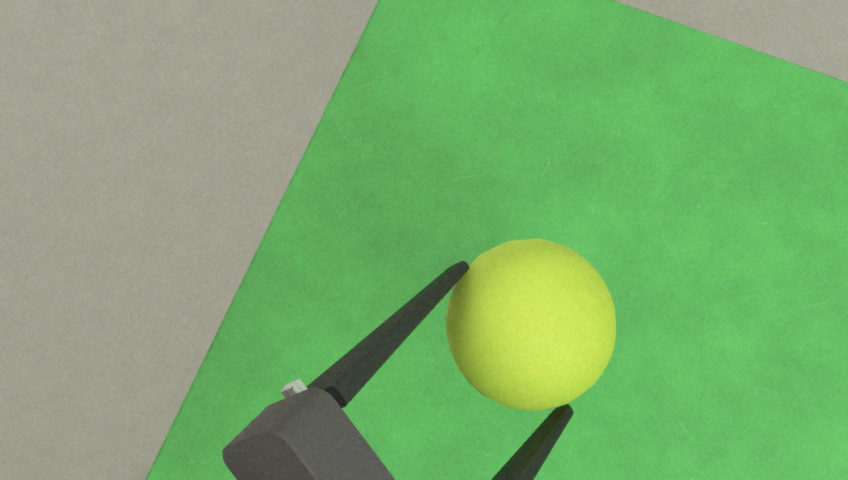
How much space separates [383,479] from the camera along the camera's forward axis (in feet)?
1.86

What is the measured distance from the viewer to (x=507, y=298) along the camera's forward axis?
0.64 m

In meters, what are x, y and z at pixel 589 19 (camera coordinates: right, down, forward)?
(0.101, -0.134, 0.873)

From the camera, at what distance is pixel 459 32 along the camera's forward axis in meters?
0.87

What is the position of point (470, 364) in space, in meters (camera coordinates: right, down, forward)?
(0.021, 0.056, 0.650)

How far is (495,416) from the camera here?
0.78 metres

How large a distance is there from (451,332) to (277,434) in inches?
5.24

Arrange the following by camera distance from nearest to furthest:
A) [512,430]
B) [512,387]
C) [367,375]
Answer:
[367,375] → [512,387] → [512,430]

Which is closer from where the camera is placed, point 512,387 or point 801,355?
point 512,387

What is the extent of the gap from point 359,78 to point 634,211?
0.18 meters

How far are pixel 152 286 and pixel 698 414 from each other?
3.388 ft

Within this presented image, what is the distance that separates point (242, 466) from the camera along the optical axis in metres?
0.57

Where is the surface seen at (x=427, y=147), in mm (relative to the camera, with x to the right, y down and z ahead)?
(2, -54, 842)

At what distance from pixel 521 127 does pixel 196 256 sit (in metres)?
0.93

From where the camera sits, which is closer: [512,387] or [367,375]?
[367,375]

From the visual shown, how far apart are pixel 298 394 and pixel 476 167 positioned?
0.29 metres

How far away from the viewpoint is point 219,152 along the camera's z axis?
1.76 metres

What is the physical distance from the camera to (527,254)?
2.130 ft

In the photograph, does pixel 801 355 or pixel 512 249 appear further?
pixel 801 355

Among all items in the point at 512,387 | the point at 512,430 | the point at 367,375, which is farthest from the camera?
the point at 512,430

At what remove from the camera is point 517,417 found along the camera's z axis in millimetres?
783

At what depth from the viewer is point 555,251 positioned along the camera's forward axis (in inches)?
25.76

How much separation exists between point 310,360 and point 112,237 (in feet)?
3.22
